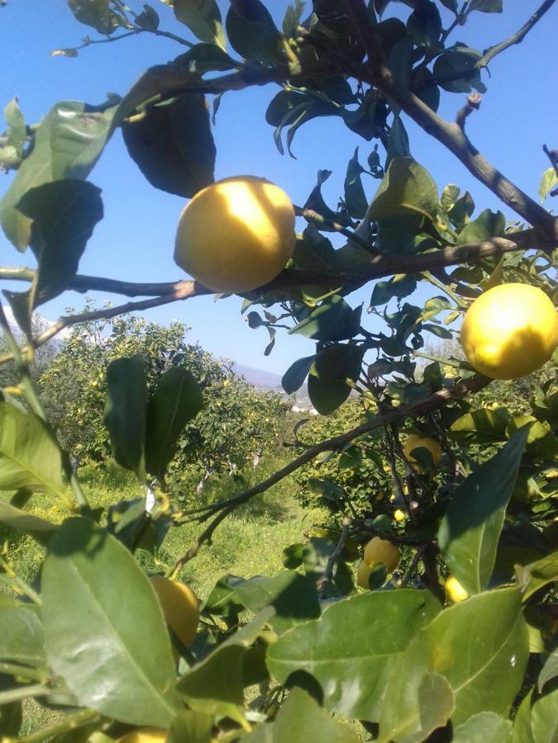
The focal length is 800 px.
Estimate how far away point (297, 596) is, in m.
0.41
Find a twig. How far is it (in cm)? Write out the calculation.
Location: (320, 448)
Endpoints: (169, 572), (479, 374)
Apparent size = √((479 - 169)² + (572 - 374)²) = 368 px
Real size ≈ 28.9 cm
Distance from the camera = focal length × real size / apparent size = 800 × 28.9 / 368 = 62.8 cm
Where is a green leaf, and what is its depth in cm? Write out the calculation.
Location: (107, 627)
Endpoints: (64, 523), (146, 723)
Apparent size = √((146 - 64)² + (723 - 523)²) = 216 px
Real size ≈ 9.5 cm
Distance from the camera = focal length × real size / apparent size = 800 × 9.5 / 216 = 35.2 cm
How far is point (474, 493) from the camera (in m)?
0.46
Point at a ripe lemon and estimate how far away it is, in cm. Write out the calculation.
Location: (236, 234)
Endpoints: (184, 270), (288, 198)
Apparent size = √((288 - 184)² + (270 - 198)²) = 126 px
Real size ≈ 7.3 cm
Distance from the camera = focal length × real size / apparent size = 800 × 7.3 / 126 = 46.3 cm
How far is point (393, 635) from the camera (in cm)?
38.9
